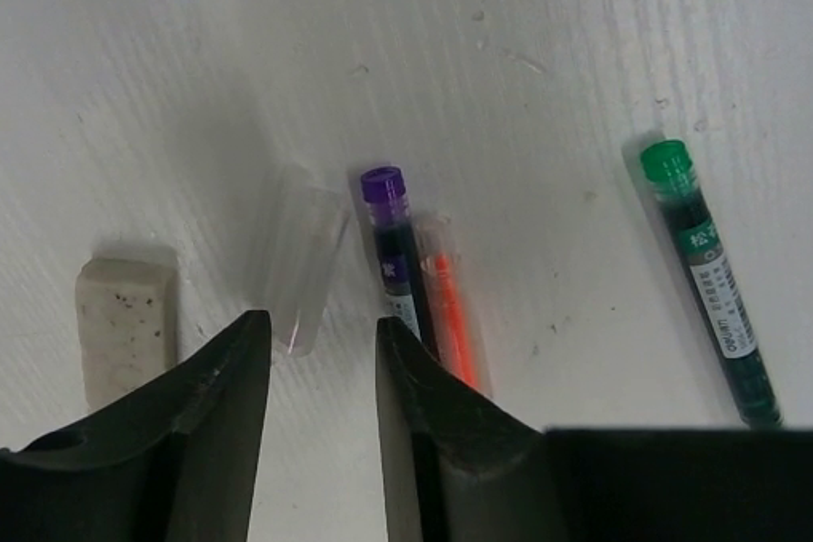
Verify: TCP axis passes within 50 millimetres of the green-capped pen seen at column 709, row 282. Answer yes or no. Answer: No
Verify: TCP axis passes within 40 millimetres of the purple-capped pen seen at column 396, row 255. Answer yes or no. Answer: Yes
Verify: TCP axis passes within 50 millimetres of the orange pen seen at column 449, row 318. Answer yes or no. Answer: Yes
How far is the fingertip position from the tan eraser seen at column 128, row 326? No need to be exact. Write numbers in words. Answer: Forty-five millimetres
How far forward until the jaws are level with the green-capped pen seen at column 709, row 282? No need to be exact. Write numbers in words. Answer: Five millimetres
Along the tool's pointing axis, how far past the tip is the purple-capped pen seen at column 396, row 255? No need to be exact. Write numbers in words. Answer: Eight millimetres
